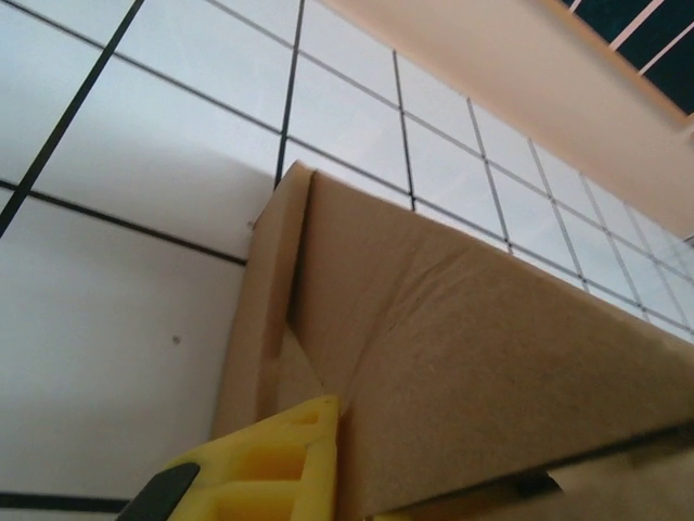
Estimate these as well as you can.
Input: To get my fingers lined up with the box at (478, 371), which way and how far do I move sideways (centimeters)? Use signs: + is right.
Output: 1.6
